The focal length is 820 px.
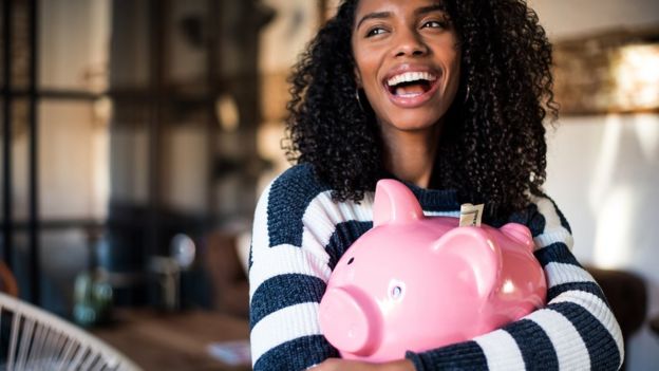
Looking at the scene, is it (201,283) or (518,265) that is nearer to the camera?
(518,265)

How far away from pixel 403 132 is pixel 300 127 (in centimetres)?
20

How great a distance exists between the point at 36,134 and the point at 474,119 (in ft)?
14.0

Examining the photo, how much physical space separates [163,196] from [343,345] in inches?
186

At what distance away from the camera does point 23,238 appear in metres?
5.00

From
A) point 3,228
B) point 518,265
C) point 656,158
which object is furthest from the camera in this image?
point 3,228

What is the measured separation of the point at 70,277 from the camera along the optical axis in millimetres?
5148

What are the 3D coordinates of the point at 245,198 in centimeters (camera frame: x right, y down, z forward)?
(-59, 9, 571)

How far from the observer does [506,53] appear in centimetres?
121

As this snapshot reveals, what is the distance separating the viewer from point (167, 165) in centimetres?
547

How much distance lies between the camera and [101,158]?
17.3 ft

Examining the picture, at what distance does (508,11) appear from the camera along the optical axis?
1220mm

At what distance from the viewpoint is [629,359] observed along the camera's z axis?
3.19 metres

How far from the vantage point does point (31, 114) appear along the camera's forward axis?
16.3 ft

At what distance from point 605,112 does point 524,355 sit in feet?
8.47

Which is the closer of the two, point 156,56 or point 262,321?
point 262,321

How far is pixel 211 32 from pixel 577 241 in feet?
10.3

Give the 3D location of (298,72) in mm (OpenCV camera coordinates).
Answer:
(-54, -194, 1402)

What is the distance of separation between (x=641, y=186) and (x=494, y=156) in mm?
2148

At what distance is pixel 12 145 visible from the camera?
489 cm

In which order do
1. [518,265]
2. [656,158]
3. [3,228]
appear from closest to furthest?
1. [518,265]
2. [656,158]
3. [3,228]

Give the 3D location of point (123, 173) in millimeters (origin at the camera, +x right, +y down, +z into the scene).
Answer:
(-1351, -76, 5340)

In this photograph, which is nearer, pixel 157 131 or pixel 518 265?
pixel 518 265
